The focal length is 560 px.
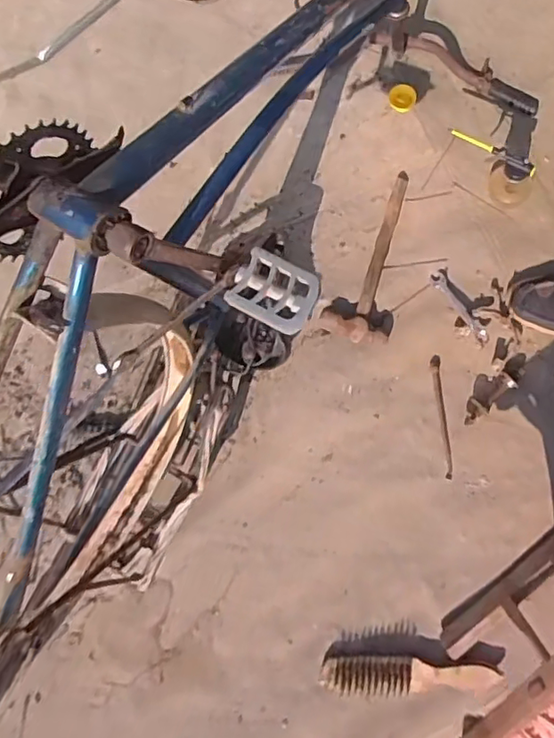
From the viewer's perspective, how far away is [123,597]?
1.070 m

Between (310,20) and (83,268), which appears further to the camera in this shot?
(310,20)

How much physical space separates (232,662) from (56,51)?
1.202m

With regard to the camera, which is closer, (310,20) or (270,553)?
(310,20)

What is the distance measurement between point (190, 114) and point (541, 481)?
31.16 inches

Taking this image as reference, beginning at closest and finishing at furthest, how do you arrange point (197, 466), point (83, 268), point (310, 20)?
1. point (83, 268)
2. point (310, 20)
3. point (197, 466)

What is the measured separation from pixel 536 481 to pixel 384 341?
32.9 cm

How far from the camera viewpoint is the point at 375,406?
100.7cm

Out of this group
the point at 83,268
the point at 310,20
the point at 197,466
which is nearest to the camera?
the point at 83,268

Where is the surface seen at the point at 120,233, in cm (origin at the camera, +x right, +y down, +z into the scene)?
(-12.4, -11.5, 46.1)

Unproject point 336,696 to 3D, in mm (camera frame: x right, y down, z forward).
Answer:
(100, 449, 991)

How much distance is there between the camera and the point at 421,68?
968 millimetres

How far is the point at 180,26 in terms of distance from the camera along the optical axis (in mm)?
1130

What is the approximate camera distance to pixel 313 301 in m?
0.595

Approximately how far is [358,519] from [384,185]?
58.5cm

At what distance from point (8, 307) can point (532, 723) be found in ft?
2.159

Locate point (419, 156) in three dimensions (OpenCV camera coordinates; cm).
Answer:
(27.5, -41.3, 99.9)

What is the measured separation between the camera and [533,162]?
0.956 meters

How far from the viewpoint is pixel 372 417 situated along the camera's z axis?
1006 millimetres

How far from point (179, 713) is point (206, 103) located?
35.48 inches

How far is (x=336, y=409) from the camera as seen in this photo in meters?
1.020

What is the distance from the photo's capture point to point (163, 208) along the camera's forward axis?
43.79 inches
